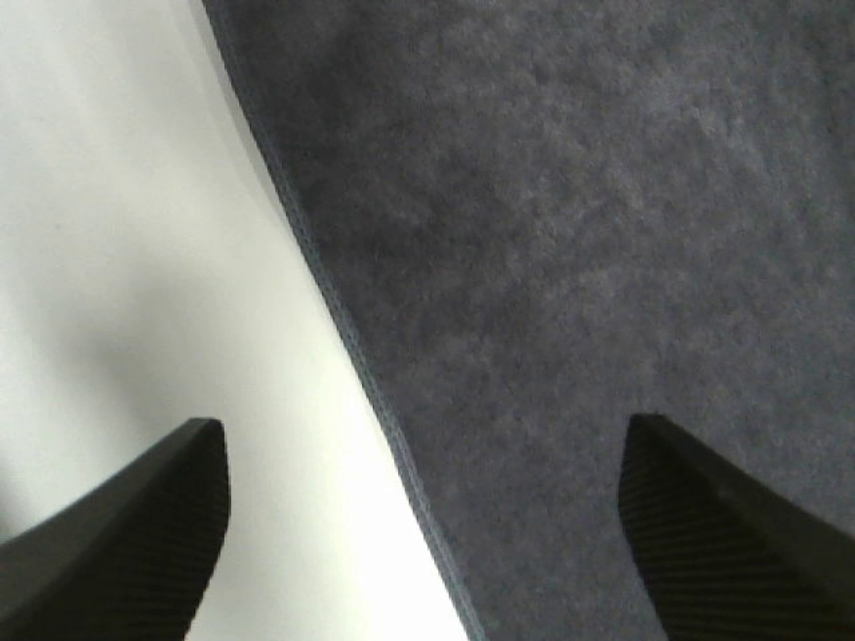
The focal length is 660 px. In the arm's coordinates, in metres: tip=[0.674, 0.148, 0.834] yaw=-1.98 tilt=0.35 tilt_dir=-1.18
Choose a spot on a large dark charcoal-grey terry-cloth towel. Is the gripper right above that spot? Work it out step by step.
Large dark charcoal-grey terry-cloth towel: pixel (577, 212)
Where the gripper would land: (344, 352)
Gap right in the picture ≈ 0.084 m
Gap up in the picture ≈ 0.047 m
Picture right, in the arm's axes = (cos(yaw), sin(yaw)) = (cos(-1.98), sin(-1.98)) = (-0.398, -0.917)
Picture up, in the arm's axes = (-sin(yaw), cos(yaw)) = (0.917, -0.398)
Move = gap right × picture right + gap up × picture up = 0.084 × (-0.398, -0.917) + 0.047 × (0.917, -0.398) = (0.010, -0.096) m
New position = tip + move = (0.674, 0.148) + (0.010, -0.096) = (0.684, 0.052) m
Distance to move = √(0.010² + (-0.096)²) = 0.097 m
Lined up (within 0.02 m)? 0.097 ≥ 0.02, so no
